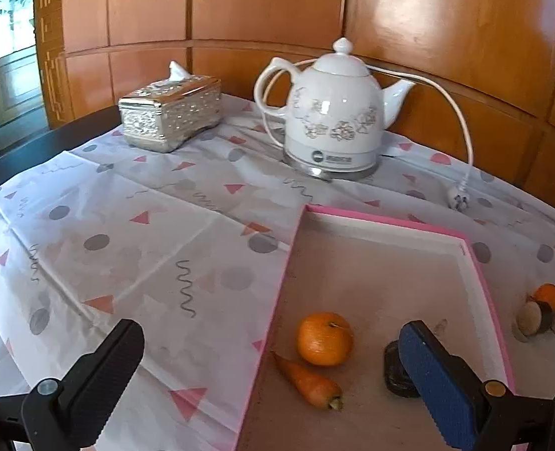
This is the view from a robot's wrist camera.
Is distance camera to the surface at (475, 361) smaller than 3.4 in? True or false?
=> false
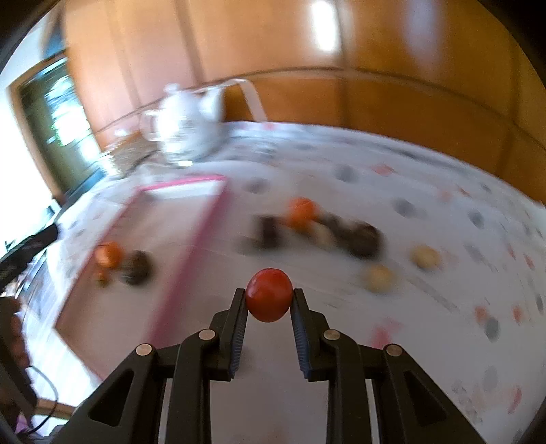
Is distance camera to the surface at (410, 214) smaller than 20 in? True or false?
=> true
